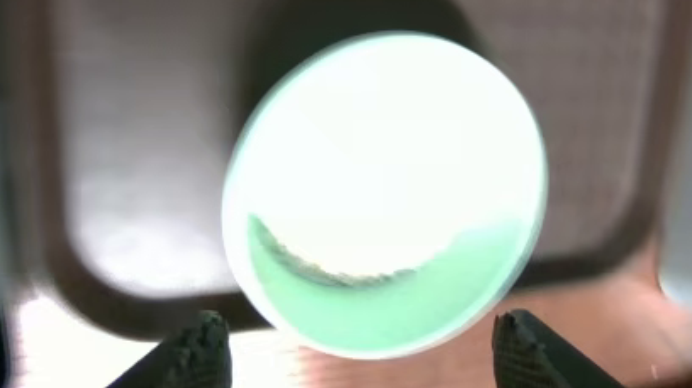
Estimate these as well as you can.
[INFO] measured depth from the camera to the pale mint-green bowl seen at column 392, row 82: 22.8 cm.
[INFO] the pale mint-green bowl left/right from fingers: Right by 1.5 cm.
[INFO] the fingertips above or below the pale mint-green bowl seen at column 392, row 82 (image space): Below.
